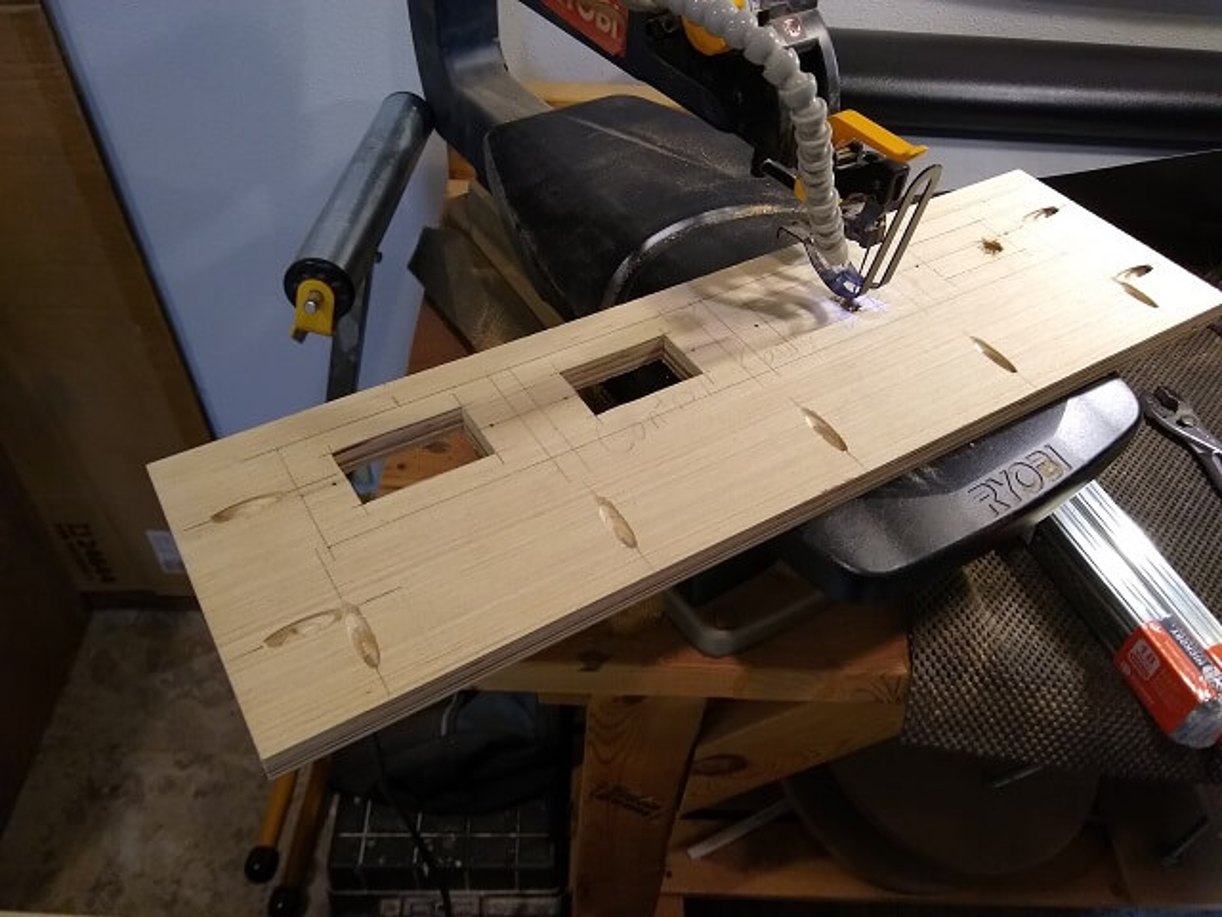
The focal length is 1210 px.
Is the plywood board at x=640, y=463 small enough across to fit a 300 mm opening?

Yes.

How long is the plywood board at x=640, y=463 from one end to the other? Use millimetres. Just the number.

649

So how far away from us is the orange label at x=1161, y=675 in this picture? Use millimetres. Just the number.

852

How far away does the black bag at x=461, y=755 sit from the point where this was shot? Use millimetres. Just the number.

1408

